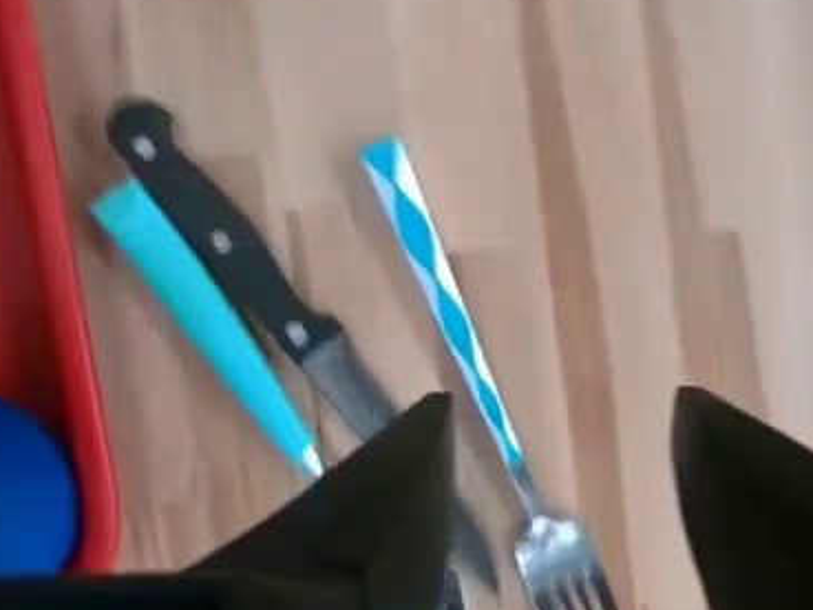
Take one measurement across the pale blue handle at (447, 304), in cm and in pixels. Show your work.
Physical size ≈ 12.6 cm
Edges: (378, 142), (519, 471)
Apparent size = √((519 − 378)² + (471 − 142)²) = 358 px
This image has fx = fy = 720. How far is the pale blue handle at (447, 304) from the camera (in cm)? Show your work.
Distance = focal length × physical size / apparent size = 720 × 12.6 / 358 = 25.3 cm
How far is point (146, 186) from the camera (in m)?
0.236
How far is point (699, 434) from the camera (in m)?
0.089
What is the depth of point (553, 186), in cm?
25.5
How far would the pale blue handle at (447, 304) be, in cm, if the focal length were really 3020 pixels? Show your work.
Distance = focal length × physical size / apparent size = 3020 × 12.6 / 358 = 106.3 cm
